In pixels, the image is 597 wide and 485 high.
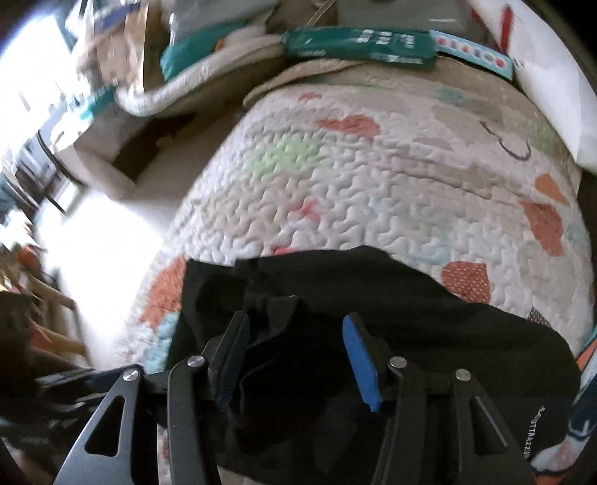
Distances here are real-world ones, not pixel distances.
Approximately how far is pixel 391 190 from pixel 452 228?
0.083 m

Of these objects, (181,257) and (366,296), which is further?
(181,257)

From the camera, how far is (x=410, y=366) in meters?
0.067

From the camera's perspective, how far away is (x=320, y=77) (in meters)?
0.373

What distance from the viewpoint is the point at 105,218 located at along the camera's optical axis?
2.844 ft

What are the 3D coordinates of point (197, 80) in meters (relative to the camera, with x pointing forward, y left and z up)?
(0.386, 0.228, 0.418)

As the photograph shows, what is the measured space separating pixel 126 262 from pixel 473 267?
98.5 centimetres

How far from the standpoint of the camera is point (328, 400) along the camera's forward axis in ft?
0.490

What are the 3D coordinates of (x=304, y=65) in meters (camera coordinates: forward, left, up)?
(0.363, -0.020, 0.409)

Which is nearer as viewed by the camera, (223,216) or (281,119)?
(223,216)

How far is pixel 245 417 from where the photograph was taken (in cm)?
14.6

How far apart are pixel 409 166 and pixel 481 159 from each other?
12.7 cm

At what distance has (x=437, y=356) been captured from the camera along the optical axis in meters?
0.143

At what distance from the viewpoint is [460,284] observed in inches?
7.29

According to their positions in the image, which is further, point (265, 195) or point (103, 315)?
point (103, 315)

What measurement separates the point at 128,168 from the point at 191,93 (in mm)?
726

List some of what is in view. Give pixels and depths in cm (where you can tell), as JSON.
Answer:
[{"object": "teal box", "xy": [358, 47]}, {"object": "pale tiled floor", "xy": [105, 231], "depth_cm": 82.1}, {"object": "pants", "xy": [429, 306], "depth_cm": 16.0}]

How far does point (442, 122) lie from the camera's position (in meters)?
0.270
